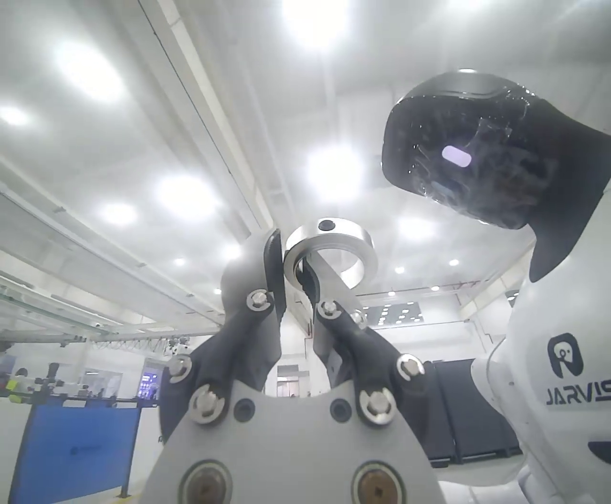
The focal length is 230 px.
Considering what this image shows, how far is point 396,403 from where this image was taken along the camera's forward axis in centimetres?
6.4

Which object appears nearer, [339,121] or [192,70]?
[192,70]

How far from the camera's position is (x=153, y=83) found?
10.307 feet

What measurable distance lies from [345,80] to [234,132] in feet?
6.82

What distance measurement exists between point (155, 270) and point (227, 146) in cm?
310.1

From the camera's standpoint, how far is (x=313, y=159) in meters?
4.53

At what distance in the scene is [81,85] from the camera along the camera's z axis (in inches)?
108.09

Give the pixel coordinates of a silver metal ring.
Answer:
(334, 238)

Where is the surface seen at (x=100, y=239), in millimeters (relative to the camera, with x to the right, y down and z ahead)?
(-3562, -234, 4000)

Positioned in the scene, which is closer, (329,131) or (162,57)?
(162,57)

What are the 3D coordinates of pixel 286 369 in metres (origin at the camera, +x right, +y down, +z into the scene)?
(-0.351, 3.975, 7.656)

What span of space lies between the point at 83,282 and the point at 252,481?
6.41 metres

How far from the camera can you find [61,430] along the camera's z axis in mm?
2111

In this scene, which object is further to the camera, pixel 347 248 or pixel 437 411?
pixel 437 411

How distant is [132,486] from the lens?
2.59 m

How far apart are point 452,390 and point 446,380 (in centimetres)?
17.3

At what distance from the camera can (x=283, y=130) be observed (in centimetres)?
410.5

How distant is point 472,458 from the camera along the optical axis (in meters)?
3.23
